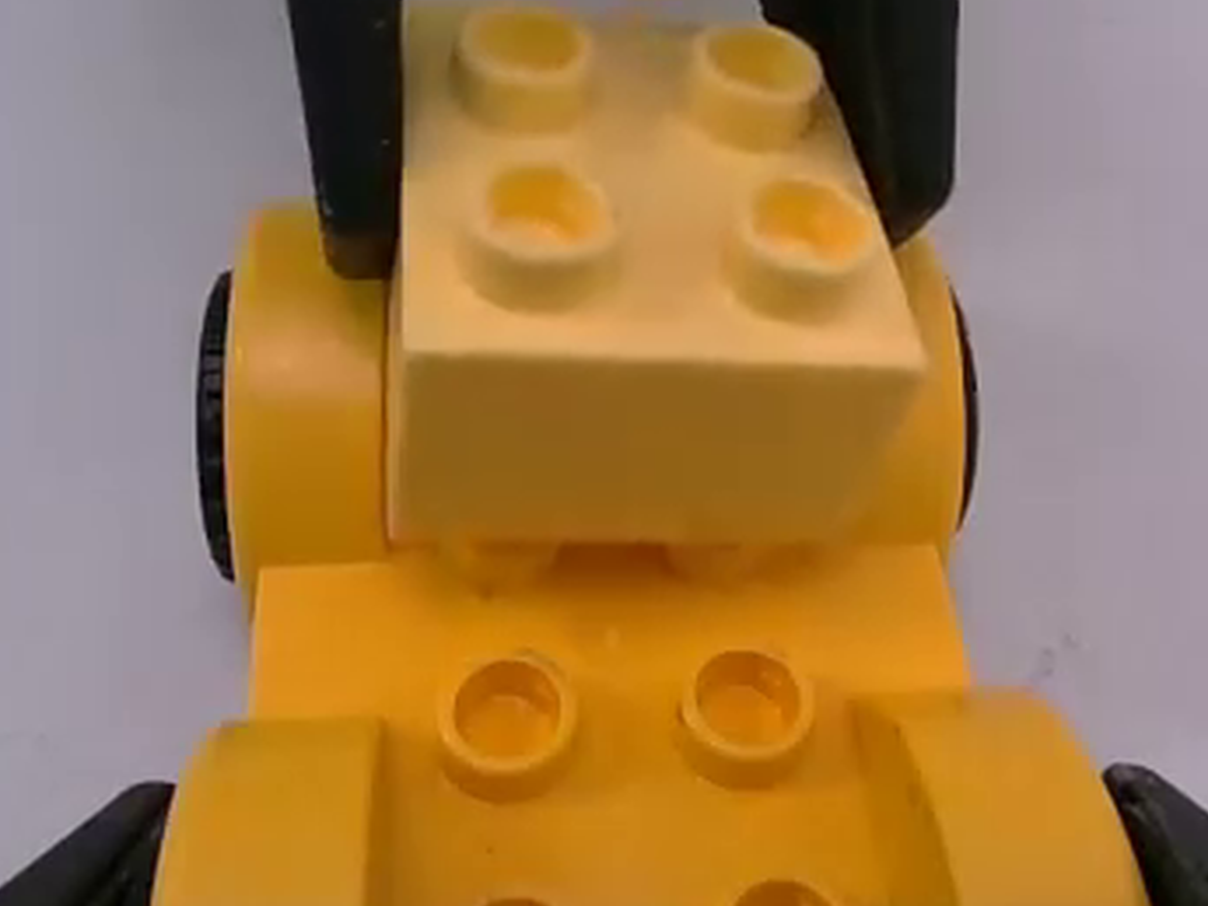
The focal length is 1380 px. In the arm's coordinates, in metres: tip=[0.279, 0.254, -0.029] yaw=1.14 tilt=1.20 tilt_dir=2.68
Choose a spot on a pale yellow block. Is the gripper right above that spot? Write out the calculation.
Pale yellow block: at (646, 320)
Spot straight below the gripper: (641, 854)
Gap right in the picture ≈ -0.002 m
Gap up in the picture ≈ 0.020 m
Picture right, in the arm's axes = (cos(yaw), sin(yaw)) = (cos(1.14), sin(1.14)) = (0.418, 0.909)
Picture up, in the arm's axes = (-sin(yaw), cos(yaw)) = (-0.909, 0.418)
Move = gap right × picture right + gap up × picture up = -0.002 × (0.418, 0.909) + 0.020 × (-0.909, 0.418) = (-0.019, 0.007) m
Goal = tip + move = (0.279, 0.254) + (-0.019, 0.007) = (0.260, 0.261) m
Length of the move = √((-0.019)² + 0.007²) = 0.02025 m
Lined up (within 0.02 m)? 0.02025 ≥ 0.02, so no
